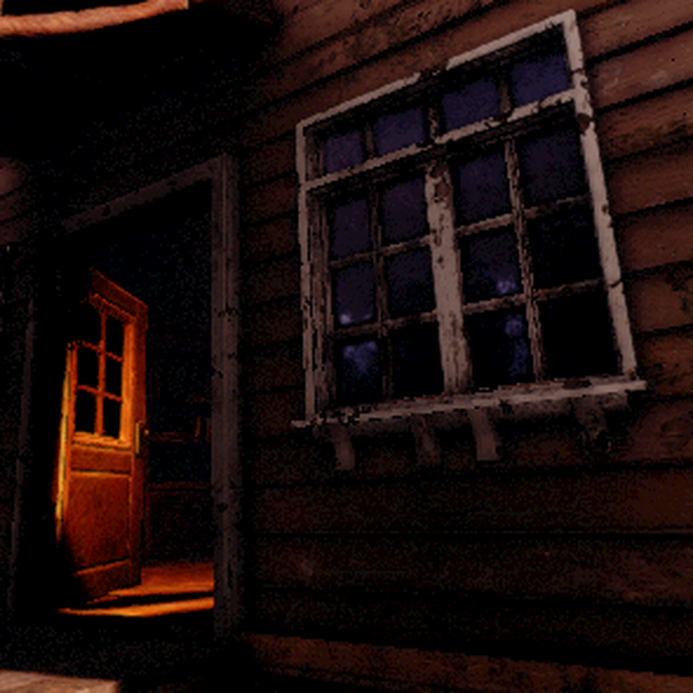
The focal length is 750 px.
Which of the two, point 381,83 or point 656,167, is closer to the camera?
point 656,167

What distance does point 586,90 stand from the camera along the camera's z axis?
2.80 meters

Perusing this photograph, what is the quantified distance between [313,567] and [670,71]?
2.41 m

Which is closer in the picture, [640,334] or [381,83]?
[640,334]

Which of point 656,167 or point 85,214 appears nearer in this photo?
point 656,167

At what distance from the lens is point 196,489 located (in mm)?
9089

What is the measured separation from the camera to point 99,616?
397 centimetres

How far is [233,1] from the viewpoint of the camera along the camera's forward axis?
140 inches

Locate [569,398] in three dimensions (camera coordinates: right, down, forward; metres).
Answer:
(0.76, 0.16, 2.68)

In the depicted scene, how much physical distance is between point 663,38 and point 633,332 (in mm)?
1087

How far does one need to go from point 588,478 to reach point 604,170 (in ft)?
3.62

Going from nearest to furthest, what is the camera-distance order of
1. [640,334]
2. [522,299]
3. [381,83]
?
[640,334] → [522,299] → [381,83]

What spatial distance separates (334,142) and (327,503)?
177cm

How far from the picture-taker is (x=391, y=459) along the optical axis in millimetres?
3164

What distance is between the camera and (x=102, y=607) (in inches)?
186

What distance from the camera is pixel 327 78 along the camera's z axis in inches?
142

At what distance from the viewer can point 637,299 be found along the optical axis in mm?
2669

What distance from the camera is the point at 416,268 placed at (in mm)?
11951

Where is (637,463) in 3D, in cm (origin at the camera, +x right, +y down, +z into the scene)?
(95, 37, 261)

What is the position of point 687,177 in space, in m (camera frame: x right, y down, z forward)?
(1.16, -0.59, 2.61)

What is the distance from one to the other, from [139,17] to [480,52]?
147 centimetres

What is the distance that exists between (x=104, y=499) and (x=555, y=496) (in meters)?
3.56

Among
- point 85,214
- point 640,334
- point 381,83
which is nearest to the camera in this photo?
point 640,334
